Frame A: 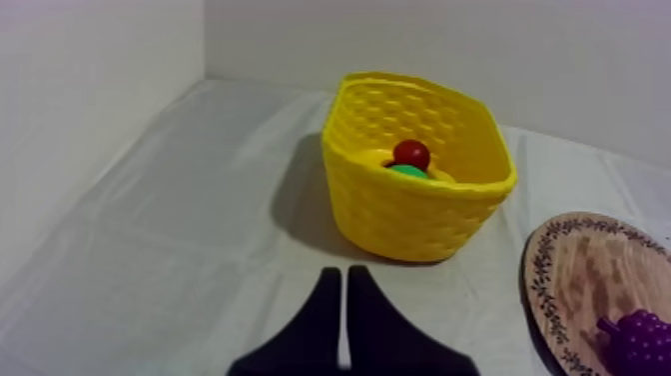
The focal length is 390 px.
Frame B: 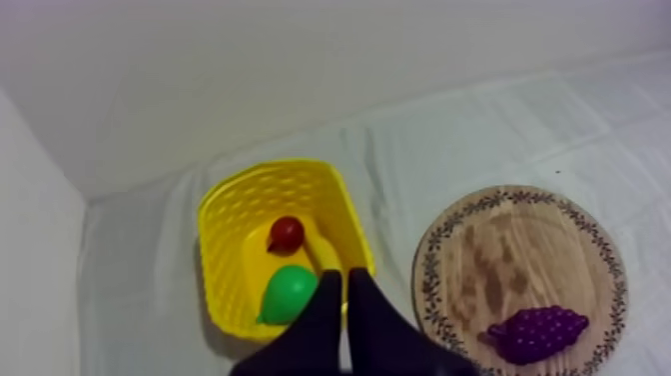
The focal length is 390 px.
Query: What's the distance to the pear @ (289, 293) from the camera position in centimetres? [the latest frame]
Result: It's 44.8 centimetres away.
